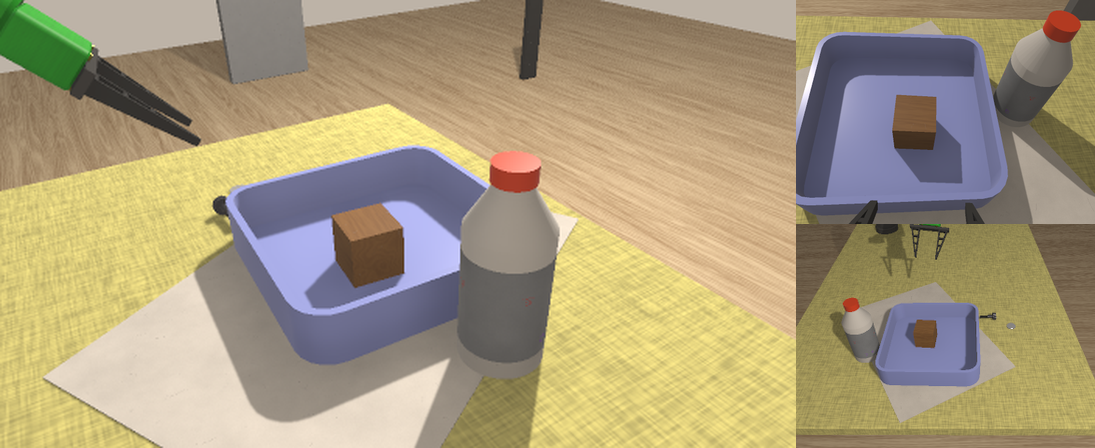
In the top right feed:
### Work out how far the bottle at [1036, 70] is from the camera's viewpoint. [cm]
26.3 cm

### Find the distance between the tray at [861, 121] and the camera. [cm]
32.8 cm

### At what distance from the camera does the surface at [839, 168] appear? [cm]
29.4 cm

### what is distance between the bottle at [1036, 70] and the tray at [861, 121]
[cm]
21.3 cm

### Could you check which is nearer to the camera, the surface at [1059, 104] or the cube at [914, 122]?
the cube at [914, 122]

